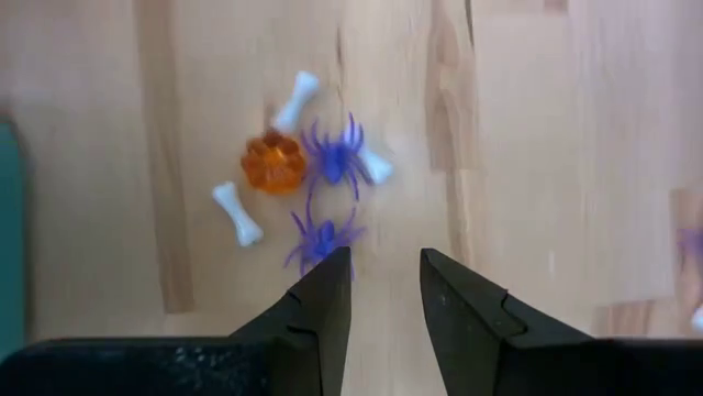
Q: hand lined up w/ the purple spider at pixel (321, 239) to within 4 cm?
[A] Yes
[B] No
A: A
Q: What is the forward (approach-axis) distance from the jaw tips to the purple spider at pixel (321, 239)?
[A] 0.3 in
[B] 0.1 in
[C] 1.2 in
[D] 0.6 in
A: C
